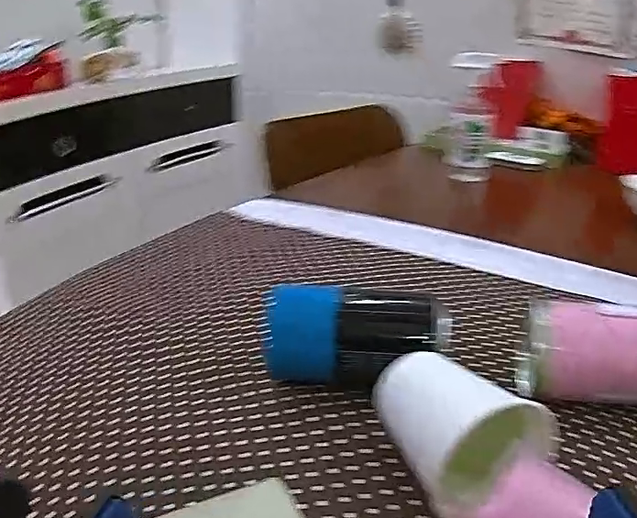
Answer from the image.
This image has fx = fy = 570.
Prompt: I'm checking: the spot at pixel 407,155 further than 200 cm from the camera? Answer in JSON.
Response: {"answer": false}

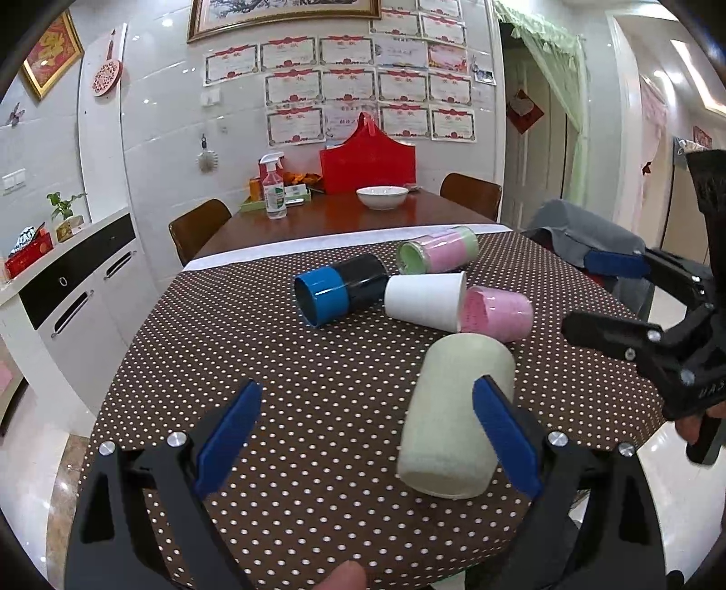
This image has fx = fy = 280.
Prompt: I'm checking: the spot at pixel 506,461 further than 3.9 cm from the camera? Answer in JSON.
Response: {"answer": true}

